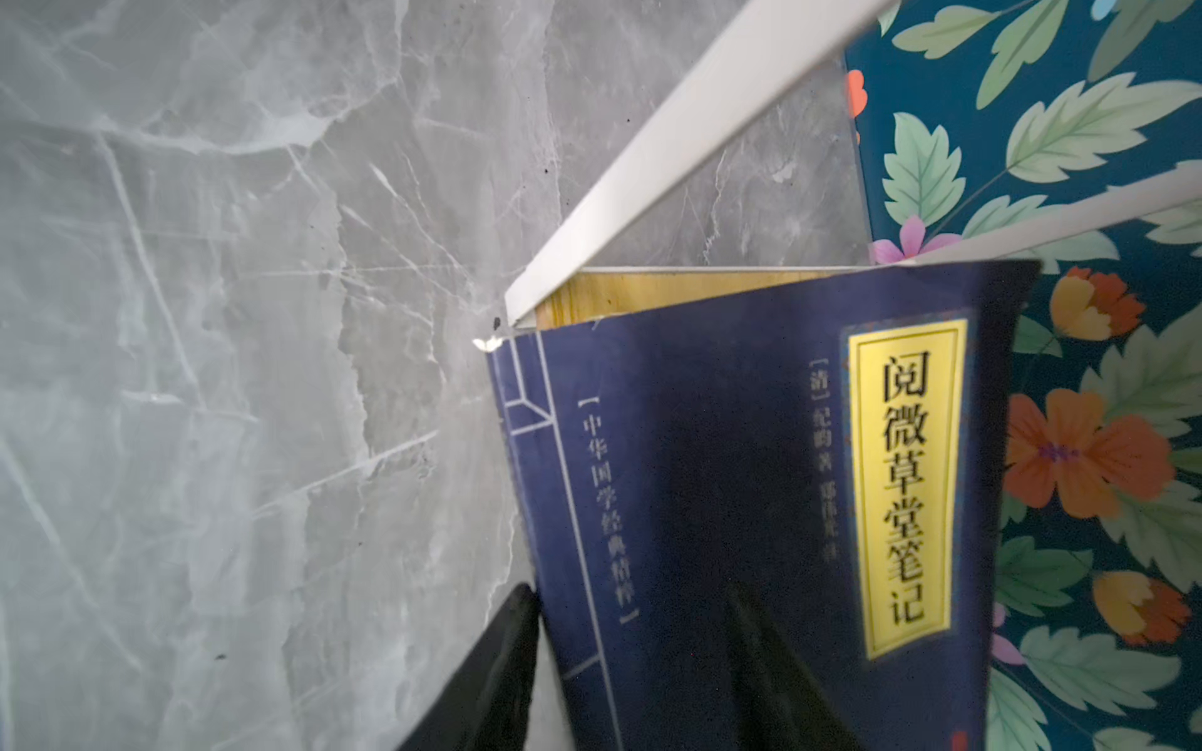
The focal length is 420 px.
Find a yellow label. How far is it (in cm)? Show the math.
Position in the image: (907, 489)
Edges: (907, 326), (907, 643)
Size in the image = 643 - 326 = 317 px
Physical size ~ 8.9 cm
Depth = focal length * physical size / size in the image = 420 * 8.9 / 317 = 11.8 cm
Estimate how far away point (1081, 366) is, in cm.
24.2
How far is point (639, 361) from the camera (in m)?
0.096
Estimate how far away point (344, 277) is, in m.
0.136
